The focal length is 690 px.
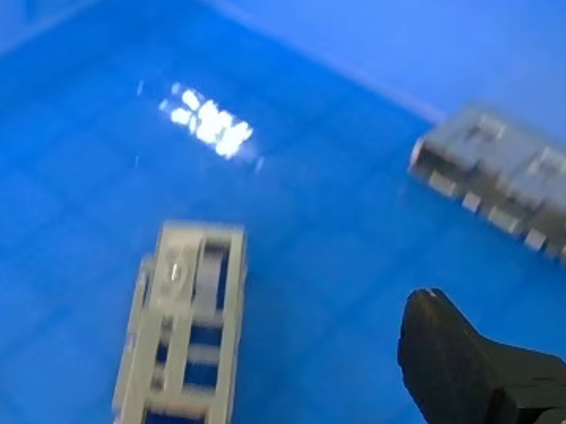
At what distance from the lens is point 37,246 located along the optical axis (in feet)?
0.786

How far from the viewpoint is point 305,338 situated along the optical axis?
0.733 feet

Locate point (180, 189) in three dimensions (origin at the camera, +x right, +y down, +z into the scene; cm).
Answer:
(-4.0, -0.8, 26.4)

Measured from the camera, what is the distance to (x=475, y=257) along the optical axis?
0.831 feet

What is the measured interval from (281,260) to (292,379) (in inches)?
1.84

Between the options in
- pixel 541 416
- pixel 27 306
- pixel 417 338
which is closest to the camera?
pixel 541 416

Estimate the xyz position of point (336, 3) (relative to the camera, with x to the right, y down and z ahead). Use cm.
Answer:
(1.9, -8.3, 29.6)

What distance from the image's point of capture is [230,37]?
0.330 meters

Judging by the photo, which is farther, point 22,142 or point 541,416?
point 22,142

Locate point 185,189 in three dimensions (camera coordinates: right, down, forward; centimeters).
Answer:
(-3.8, -0.8, 26.4)

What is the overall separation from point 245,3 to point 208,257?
0.157 metres

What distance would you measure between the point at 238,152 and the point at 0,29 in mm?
131

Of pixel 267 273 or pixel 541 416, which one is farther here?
pixel 267 273

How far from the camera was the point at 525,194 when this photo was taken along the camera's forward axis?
254mm

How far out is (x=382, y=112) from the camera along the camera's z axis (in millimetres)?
299

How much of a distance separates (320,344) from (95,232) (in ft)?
0.298

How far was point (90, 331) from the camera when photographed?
218 millimetres

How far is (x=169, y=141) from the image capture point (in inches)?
11.08

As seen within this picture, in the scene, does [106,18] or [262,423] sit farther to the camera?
[106,18]

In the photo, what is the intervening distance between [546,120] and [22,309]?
19.4 cm

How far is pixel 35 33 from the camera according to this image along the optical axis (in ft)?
1.065

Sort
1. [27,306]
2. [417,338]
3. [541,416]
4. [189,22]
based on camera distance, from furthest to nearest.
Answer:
[189,22]
[27,306]
[417,338]
[541,416]

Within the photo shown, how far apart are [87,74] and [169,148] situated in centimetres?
6.3
